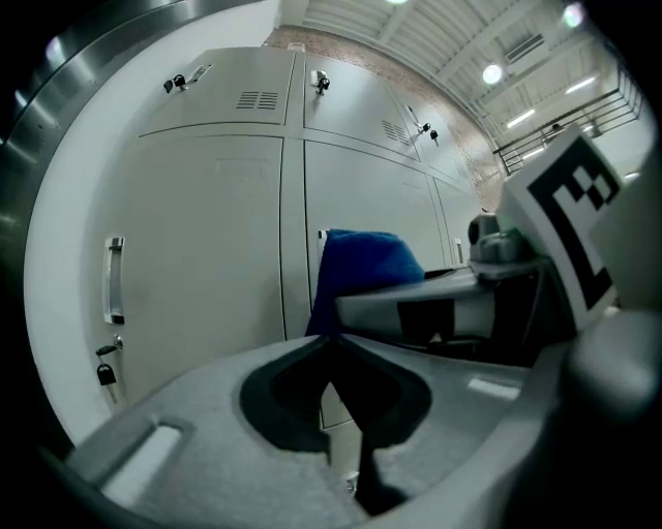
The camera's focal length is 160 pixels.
Tell me the distance from the viewpoint to the point at (215,199).
I'd say 15.1 cm.
Who's closer to the camera, the point at (357,146) or the point at (297,309)?
The point at (297,309) is nearer the lens.
Please tell me whether the point at (223,182) or the point at (411,376) is farther from the camera.
The more distant is the point at (223,182).
